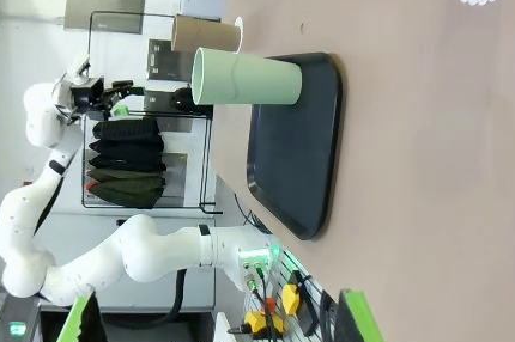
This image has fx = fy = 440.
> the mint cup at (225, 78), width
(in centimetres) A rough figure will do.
7 centimetres
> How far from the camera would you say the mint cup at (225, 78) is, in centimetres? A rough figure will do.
60 centimetres
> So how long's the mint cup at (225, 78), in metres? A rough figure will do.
0.17 metres
